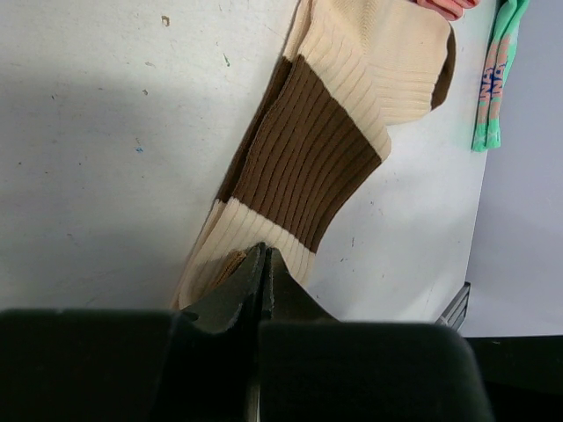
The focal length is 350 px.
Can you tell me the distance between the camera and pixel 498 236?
23.59 inches

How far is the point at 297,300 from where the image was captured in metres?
0.087

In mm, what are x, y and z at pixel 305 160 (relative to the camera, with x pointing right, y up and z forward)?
(12, 25, 161)

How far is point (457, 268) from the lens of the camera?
1.768 ft

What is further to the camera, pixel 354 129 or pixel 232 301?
pixel 354 129

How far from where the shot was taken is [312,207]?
17.2 cm

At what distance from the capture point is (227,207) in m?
0.134

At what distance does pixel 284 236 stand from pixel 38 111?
0.345 ft

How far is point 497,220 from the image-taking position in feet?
1.953

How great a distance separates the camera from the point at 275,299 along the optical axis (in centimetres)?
8.7

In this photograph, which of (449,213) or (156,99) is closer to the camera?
(156,99)

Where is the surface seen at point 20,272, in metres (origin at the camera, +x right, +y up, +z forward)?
(-0.065, -0.015, 0.086)

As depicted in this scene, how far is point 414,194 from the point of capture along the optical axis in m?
0.311

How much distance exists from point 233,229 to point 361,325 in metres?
0.107

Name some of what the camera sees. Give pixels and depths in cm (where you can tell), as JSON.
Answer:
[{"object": "beige cuff", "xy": [255, 233], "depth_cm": 14.6}, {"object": "dark brown band", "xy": [308, 149]}]

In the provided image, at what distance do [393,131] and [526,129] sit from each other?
44.3 cm

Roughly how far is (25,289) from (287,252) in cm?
10.3

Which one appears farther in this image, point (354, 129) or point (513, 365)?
point (354, 129)
